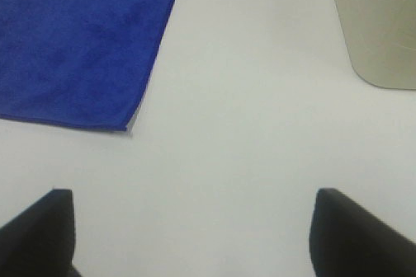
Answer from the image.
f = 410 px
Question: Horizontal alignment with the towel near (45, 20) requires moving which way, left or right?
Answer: Hmm, left.

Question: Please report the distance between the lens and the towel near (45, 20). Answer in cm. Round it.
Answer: Estimated at 44 cm.

